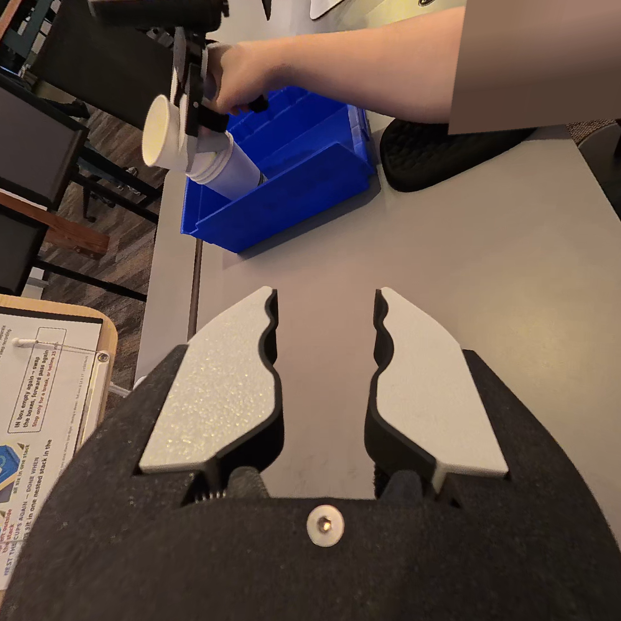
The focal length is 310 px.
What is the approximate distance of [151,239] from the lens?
2460 mm

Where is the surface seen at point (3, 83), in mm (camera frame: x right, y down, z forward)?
(-696, -516, 750)

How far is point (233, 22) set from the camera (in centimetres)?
97.3

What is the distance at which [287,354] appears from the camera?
0.430 m

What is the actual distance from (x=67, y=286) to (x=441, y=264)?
12.919 ft

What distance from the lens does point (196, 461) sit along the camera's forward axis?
2.51 inches

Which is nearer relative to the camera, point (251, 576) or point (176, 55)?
point (251, 576)

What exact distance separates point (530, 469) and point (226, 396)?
6.8 centimetres

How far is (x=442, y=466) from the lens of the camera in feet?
0.200

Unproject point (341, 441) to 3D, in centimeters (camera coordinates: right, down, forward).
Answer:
(3.6, 14.9, 34.8)

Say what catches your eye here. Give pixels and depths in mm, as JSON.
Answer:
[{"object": "grey table", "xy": [459, 259], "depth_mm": 330}, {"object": "blue bin", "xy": [291, 212], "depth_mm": 465}, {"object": "white paper cup", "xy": [160, 132], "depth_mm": 407}]

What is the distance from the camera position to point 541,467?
60 mm

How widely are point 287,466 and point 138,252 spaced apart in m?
2.626

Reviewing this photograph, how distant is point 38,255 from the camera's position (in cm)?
399.8

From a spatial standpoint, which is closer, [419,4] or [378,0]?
[419,4]

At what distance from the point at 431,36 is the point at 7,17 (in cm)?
250.4

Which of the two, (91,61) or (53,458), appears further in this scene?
(91,61)

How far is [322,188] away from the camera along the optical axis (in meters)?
0.419
